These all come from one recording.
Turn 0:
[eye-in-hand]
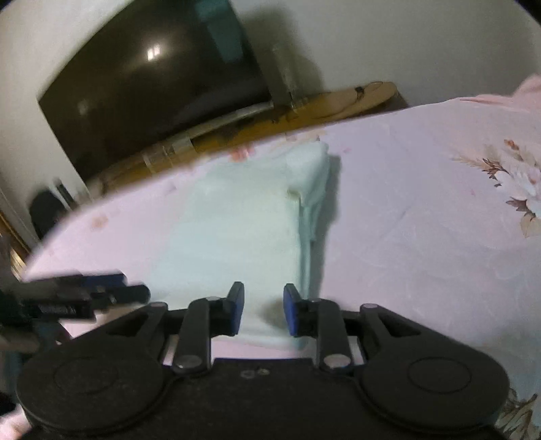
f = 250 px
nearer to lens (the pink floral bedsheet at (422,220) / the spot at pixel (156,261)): The pink floral bedsheet at (422,220)
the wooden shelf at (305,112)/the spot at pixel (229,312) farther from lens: The wooden shelf at (305,112)
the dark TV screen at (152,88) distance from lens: 827 millimetres
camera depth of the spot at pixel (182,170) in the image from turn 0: 576 millimetres
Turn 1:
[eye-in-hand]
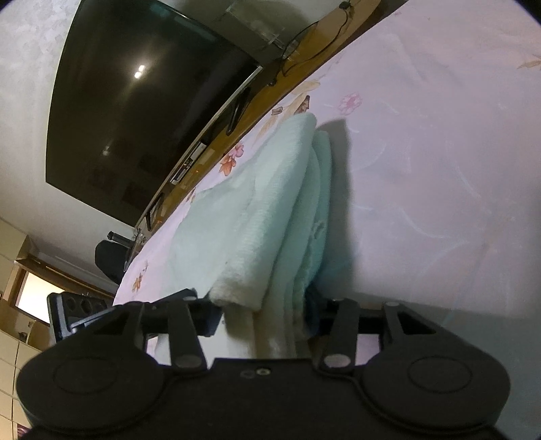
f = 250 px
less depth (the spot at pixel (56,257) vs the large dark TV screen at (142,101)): The large dark TV screen at (142,101)
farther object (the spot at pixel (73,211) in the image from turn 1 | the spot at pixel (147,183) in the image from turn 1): The spot at pixel (73,211) in the image from turn 1
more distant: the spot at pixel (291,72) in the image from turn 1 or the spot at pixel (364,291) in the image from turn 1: The spot at pixel (291,72) in the image from turn 1
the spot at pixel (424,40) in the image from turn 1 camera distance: 143 millimetres
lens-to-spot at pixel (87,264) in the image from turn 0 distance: 396 millimetres
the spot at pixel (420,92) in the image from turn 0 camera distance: 878 millimetres
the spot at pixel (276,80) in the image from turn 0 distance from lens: 881 millimetres
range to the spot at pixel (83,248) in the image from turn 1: 2114 millimetres
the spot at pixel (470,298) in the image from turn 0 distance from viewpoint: 131 millimetres
